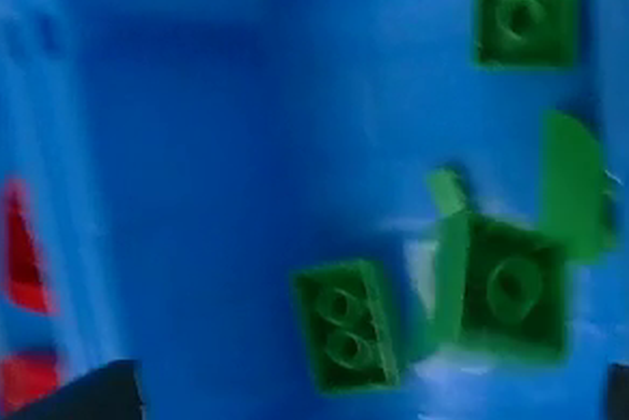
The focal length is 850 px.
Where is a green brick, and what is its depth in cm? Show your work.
Pixel: (343, 298)
Edges: (336, 264), (361, 391)
Apparent size = √((361 − 336)² + (391 − 264)²) = 129 px
Physical size ≈ 4.9 cm
Distance from the camera = focal length × physical size ÷ apparent size = 850 × 4.9 ÷ 129 = 32.3 cm
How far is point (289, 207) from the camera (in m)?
0.32
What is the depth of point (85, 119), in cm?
21.9
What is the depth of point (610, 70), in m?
0.18
